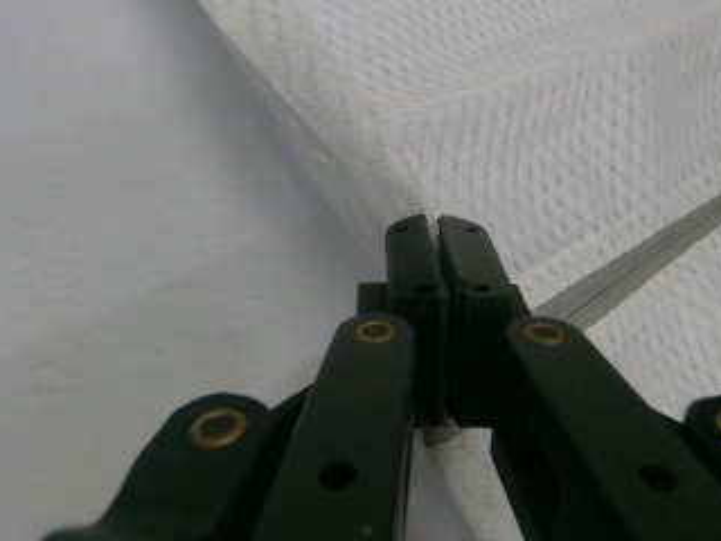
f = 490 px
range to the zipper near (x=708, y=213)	18 cm.
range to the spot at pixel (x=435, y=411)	9 cm.
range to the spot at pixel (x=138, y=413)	11 cm.
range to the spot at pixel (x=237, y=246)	13 cm.
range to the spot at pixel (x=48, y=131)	13 cm.
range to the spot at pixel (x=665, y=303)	16 cm.
